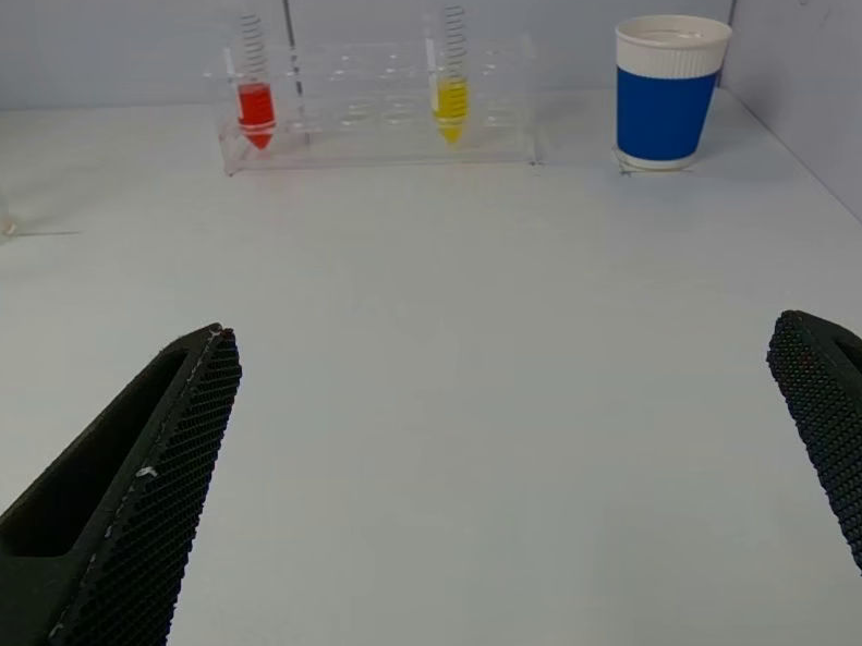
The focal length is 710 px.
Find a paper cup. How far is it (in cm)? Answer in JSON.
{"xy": [669, 53], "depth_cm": 45.7}
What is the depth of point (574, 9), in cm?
63.1
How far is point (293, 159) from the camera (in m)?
0.549
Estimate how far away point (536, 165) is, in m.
0.534
